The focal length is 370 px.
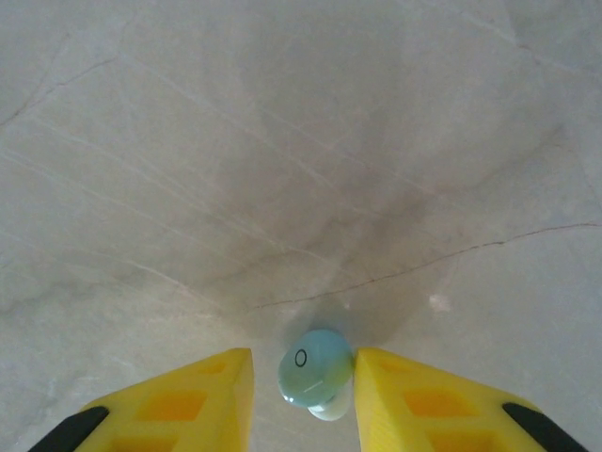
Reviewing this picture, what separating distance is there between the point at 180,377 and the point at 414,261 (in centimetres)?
5.8

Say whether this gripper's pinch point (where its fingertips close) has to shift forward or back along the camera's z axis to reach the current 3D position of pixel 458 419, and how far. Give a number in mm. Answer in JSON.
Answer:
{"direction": "back", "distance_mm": 34}

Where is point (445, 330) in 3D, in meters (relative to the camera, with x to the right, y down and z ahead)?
(0.039, 0.027, 0.096)

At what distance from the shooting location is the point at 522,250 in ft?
0.282

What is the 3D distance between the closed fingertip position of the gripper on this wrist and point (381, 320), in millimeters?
24

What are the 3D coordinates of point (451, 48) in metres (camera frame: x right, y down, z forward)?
(0.030, -0.034, 0.070)

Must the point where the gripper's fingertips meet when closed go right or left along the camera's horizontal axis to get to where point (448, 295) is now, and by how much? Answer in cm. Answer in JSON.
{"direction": "right", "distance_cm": 3.6}

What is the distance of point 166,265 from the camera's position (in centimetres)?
9.4

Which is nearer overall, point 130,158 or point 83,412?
point 83,412

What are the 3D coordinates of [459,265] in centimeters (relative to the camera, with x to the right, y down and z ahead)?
(3.9, 0.9, 8.9)

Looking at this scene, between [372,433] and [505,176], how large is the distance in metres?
0.060

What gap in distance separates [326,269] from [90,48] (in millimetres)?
70

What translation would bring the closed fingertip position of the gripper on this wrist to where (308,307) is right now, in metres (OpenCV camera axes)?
(0.002, -0.014, 0.003)

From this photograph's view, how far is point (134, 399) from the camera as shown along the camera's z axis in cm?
6.6

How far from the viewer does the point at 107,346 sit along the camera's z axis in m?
0.106

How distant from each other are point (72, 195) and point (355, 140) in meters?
0.067

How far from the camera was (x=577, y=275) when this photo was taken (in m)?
0.088

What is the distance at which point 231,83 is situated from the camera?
0.075 metres

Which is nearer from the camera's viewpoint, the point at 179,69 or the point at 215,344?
the point at 179,69

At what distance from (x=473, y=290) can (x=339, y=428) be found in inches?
2.37

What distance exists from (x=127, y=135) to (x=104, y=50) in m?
0.017

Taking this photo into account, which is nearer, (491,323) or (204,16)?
(204,16)

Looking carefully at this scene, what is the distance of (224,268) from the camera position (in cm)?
9.3

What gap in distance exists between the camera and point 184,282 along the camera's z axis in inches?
3.76

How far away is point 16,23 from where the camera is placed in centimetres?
7.4
